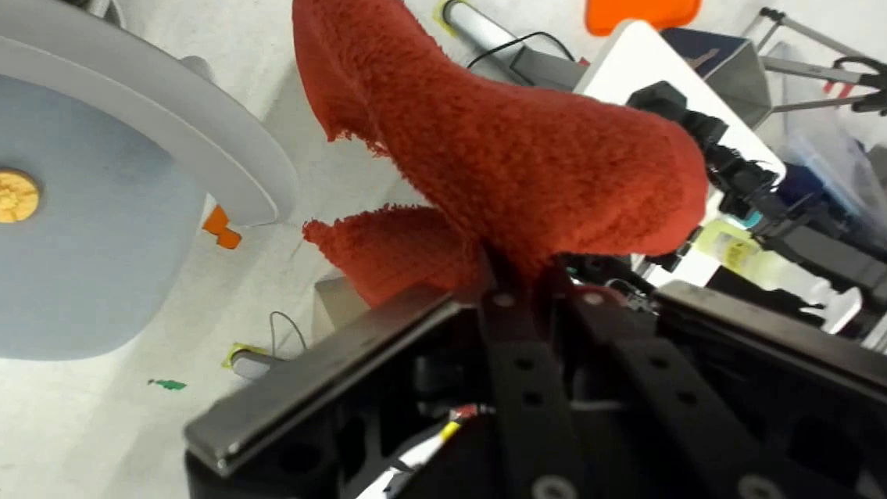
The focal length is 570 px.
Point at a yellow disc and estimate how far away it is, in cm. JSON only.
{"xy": [6, 196], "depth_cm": 76.1}
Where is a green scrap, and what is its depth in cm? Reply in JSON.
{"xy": [169, 384], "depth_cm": 148.9}
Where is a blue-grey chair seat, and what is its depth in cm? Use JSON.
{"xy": [78, 279], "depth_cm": 85.0}
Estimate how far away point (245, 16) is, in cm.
119.4
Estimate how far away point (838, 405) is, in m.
0.102
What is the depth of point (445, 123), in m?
0.163
